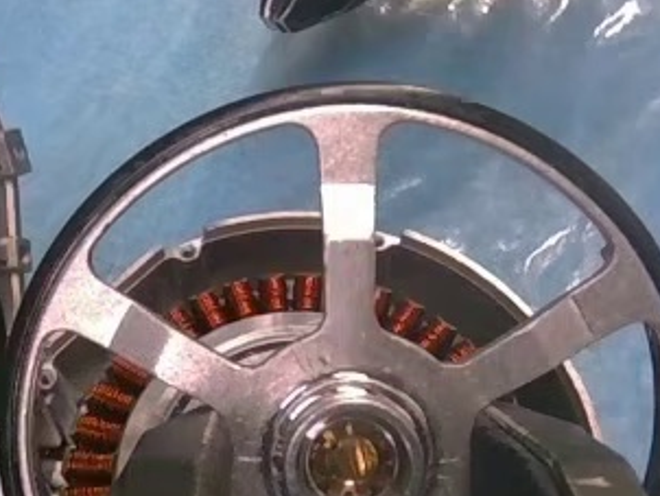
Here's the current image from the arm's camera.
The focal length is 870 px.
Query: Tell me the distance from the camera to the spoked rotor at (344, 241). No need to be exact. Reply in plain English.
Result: Looks like 10 cm.
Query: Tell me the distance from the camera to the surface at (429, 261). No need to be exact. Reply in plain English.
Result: Looks like 13 cm.
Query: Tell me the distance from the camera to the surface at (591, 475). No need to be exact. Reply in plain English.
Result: Looks like 7 cm.
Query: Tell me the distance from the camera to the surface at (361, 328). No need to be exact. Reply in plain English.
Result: Looks like 10 cm.
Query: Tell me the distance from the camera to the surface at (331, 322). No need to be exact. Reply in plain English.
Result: Looks like 10 cm.
